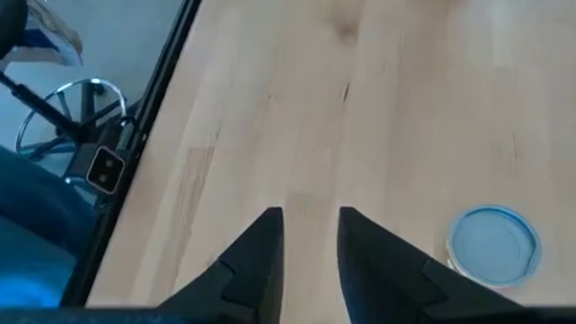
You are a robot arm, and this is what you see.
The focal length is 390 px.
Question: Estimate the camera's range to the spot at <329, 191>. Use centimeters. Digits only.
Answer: 39.1

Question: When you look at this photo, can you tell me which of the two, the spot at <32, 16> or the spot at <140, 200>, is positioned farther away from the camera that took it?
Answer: spot at <32, 16>

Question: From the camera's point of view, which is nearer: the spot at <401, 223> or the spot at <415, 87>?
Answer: spot at <401, 223>

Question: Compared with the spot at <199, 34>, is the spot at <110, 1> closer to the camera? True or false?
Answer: False

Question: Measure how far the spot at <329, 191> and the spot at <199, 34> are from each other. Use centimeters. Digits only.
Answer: 30.4

